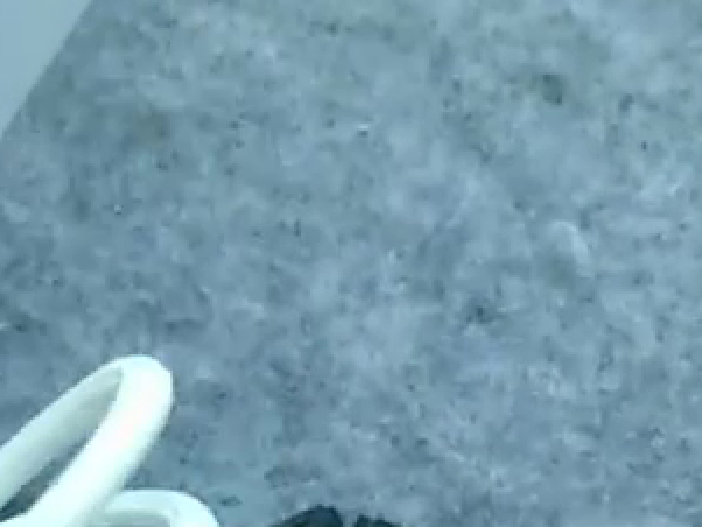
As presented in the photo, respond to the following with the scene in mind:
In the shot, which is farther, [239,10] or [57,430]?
[239,10]

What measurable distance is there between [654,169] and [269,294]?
6.2 centimetres

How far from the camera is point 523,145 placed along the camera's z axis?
0.161 meters

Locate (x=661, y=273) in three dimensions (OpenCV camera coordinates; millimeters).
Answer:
(46, 1, 154)

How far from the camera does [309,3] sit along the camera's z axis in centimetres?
16.9

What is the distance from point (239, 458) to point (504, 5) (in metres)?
0.082

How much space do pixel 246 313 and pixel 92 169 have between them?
3.2 centimetres

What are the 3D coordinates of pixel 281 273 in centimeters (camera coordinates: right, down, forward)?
(-1.0, 0.2, 15.6)

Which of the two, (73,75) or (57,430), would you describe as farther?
(73,75)

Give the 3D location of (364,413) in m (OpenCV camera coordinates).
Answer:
(0.002, 0.022, 0.150)

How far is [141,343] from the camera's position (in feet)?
0.504

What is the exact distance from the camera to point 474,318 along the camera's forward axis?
153 millimetres

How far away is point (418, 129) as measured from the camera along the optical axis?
6.38 inches

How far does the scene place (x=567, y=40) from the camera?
6.54 inches

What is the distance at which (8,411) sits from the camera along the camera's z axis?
151 millimetres

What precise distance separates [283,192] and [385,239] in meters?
0.017

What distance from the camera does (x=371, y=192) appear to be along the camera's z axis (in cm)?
15.9

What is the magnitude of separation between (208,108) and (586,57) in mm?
59

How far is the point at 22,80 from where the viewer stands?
0.166 m

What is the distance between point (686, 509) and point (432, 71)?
0.076 m

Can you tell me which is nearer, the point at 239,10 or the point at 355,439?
the point at 355,439
